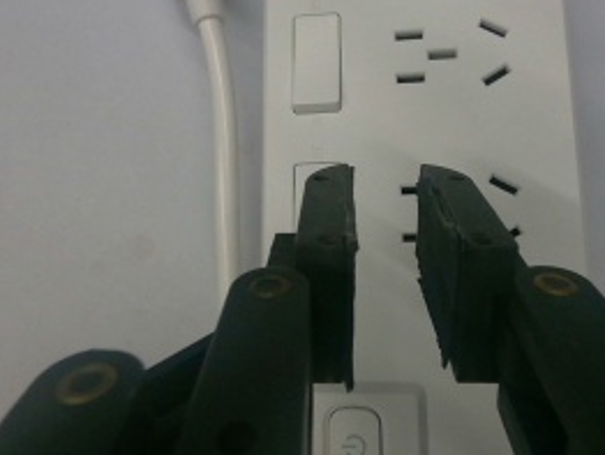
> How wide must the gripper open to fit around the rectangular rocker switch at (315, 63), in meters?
Looks like 0.014 meters.
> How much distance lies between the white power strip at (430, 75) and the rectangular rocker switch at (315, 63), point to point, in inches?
About 1.3 inches.
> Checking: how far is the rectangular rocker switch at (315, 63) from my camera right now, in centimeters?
Maybe 14.5 centimeters.
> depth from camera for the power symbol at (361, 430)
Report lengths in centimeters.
12.8 centimeters.
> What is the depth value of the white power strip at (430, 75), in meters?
0.140 meters from the camera.
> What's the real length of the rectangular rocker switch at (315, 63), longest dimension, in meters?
I'd say 0.029 meters.
